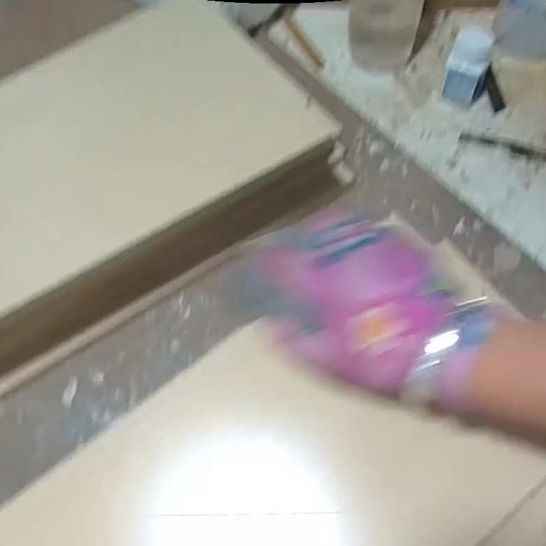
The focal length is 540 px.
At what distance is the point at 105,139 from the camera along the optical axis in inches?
20.19

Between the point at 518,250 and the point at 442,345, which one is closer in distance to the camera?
the point at 442,345

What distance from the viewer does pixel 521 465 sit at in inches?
13.73

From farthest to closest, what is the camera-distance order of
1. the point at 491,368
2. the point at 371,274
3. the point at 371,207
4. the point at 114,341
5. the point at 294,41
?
the point at 294,41, the point at 371,207, the point at 114,341, the point at 371,274, the point at 491,368

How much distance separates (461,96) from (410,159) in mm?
104

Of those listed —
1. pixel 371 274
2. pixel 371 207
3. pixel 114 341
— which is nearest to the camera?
pixel 371 274

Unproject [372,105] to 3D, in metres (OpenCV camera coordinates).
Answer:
(0.111, -0.186, 0.606)

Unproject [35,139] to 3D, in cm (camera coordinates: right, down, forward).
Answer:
(-21.4, -12.0, 49.0)

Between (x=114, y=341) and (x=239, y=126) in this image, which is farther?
(x=239, y=126)

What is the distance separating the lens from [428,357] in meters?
0.293

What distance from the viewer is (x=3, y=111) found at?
48.1 centimetres

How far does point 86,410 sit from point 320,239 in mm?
245

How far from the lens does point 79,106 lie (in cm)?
50.1

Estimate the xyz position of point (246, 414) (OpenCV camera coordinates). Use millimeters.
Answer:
(-19, 102, 394)

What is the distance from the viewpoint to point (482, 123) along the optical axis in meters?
0.584

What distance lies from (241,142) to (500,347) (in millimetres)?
356

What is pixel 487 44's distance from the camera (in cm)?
54.1

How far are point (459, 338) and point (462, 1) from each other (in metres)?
0.533

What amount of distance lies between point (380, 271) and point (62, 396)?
0.962 ft

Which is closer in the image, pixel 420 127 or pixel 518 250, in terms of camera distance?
pixel 518 250

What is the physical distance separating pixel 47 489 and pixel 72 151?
296mm

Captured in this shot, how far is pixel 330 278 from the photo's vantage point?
0.327 meters

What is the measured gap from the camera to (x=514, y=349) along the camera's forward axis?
27.4 cm
